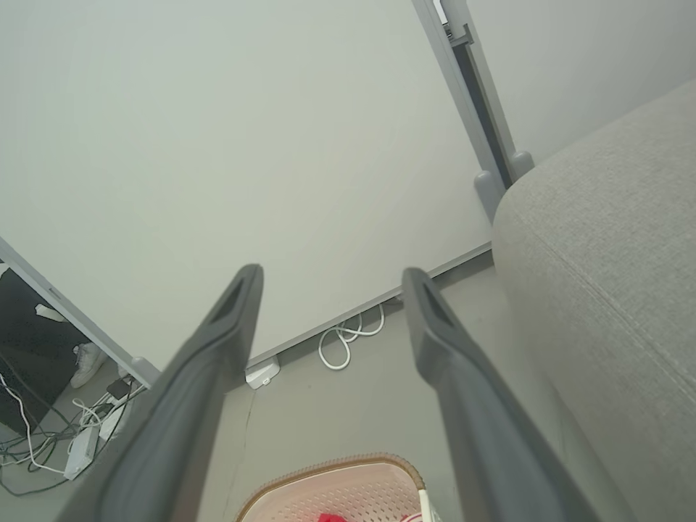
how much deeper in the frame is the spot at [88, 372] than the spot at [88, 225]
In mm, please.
about 967 mm
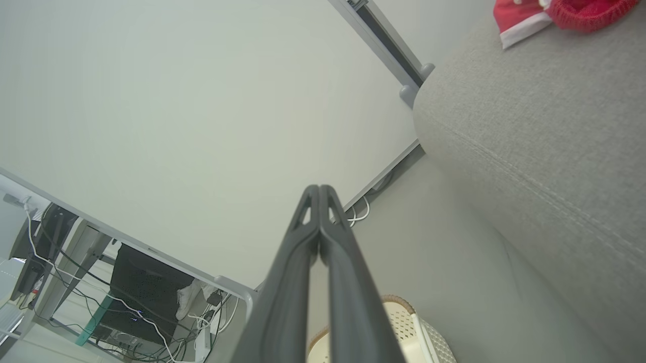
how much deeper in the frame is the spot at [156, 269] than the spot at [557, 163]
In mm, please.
about 1510 mm
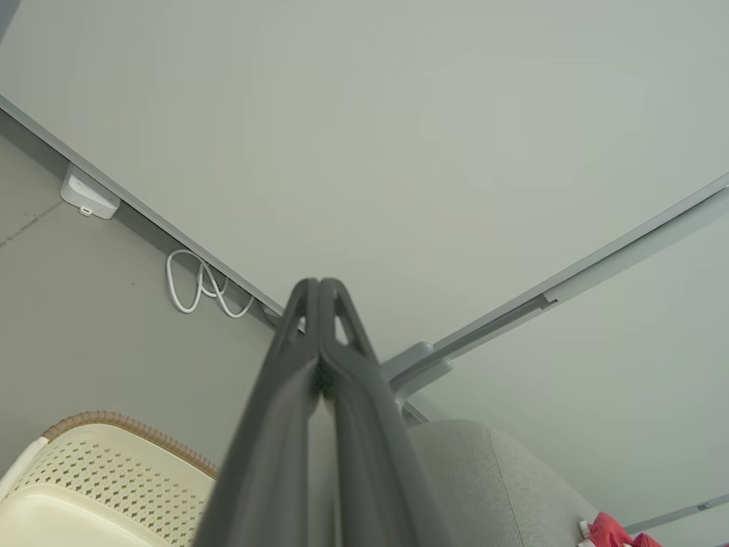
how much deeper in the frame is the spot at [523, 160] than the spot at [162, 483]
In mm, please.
about 239 mm
